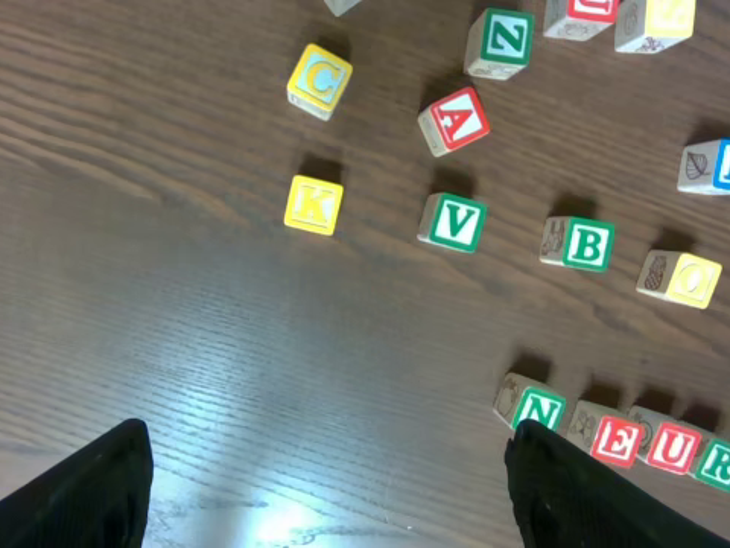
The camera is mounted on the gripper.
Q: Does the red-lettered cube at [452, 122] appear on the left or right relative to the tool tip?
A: right
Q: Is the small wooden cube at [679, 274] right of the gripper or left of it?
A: right
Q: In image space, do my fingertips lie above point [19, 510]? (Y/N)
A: Y
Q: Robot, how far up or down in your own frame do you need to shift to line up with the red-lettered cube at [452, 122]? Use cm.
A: 2.5 up
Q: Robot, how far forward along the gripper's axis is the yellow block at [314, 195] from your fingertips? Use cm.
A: 21.0
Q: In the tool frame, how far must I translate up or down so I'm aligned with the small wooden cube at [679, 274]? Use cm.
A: 6.3 down
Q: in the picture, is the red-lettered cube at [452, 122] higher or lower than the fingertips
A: higher
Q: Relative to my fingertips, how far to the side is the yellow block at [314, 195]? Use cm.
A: 0.7 to the left
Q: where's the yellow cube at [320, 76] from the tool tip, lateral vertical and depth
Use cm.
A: 0.3 to the left, 4.9 up, 23.4 forward
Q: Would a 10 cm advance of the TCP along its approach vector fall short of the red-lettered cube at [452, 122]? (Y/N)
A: Y
